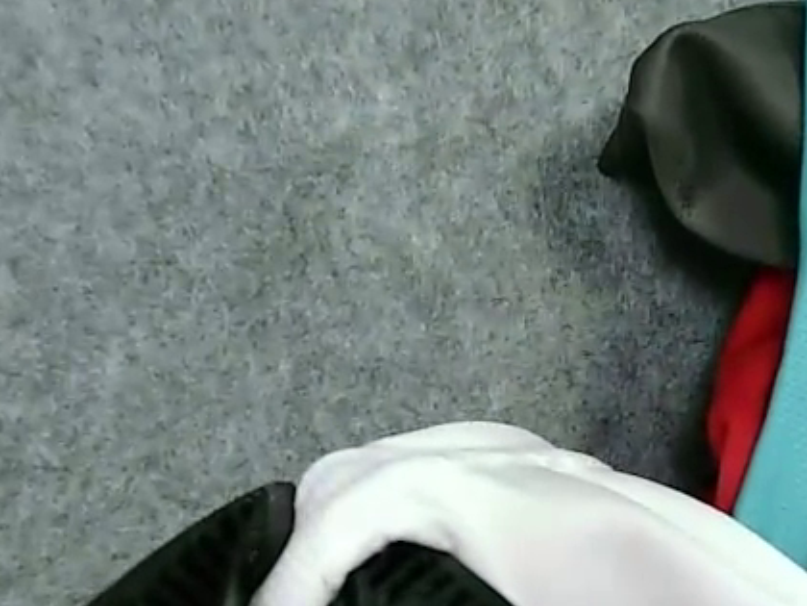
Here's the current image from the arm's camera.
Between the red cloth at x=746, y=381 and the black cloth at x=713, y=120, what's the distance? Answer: ~0.050 meters.
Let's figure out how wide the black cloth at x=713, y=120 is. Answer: ~0.034 meters.
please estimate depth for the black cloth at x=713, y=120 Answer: ~0.168 meters.
